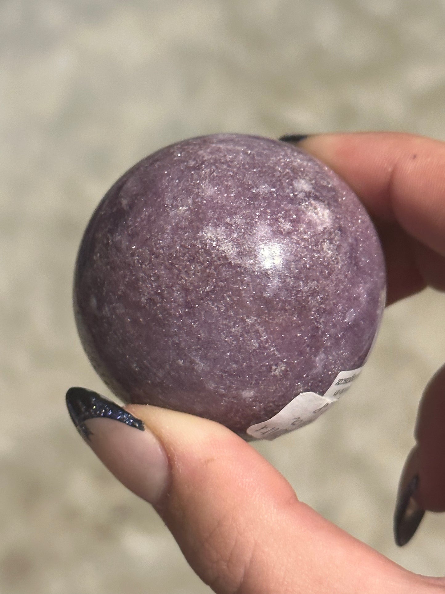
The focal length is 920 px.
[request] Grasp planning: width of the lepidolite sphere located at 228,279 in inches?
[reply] 1.9
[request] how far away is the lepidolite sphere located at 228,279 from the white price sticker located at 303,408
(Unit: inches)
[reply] 1.1
